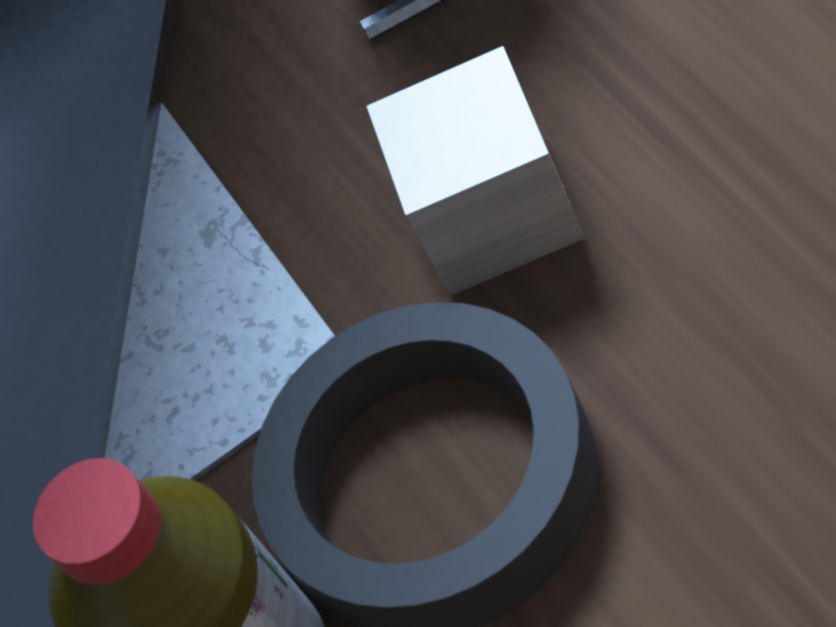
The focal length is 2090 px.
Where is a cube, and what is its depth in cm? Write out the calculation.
Location: (474, 171)
Edges: (431, 77), (513, 268)
Span in pixels = √((513 - 431)² + (268 - 77)²) = 208 px
Real span ≈ 6.7 cm
Depth = focal length × real span / span in pixels = 2090 × 6.7 / 208 = 67.3 cm
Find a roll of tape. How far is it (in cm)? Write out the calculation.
Location: (382, 371)
Edges: (296, 579), (558, 361)
Span in pixels = √((558 - 296)² + (579 - 361)²) = 341 px
Real span ≈ 10.2 cm
Depth = focal length × real span / span in pixels = 2090 × 10.2 / 341 = 62.5 cm
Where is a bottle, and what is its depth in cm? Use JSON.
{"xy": [157, 555], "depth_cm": 54.2}
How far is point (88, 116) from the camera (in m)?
0.763
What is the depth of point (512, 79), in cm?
66.3
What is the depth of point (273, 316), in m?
0.701
